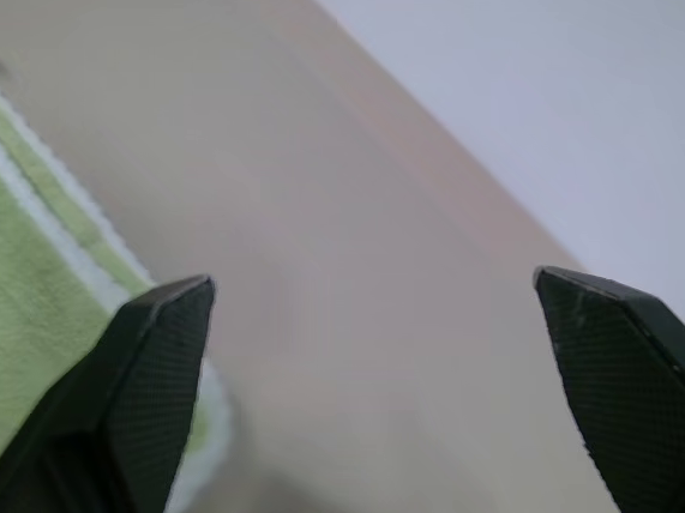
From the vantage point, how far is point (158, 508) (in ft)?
0.233

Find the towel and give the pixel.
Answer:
(0, 272)

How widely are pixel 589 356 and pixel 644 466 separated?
0.019m

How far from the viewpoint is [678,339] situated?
68mm

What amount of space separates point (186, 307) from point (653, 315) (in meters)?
0.077

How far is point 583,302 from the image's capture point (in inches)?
3.34

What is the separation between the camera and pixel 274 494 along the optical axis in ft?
0.582

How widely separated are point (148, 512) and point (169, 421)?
0.045 feet

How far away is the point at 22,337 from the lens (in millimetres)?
154

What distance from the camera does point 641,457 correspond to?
70 mm

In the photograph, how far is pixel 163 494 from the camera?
73 millimetres

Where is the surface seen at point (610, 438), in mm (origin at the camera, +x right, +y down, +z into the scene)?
(43, 30, 77)

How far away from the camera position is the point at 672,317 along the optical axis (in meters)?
0.072

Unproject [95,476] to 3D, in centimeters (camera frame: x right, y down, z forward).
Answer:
(-3.2, 2.8, 6.0)

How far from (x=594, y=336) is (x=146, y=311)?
0.244ft
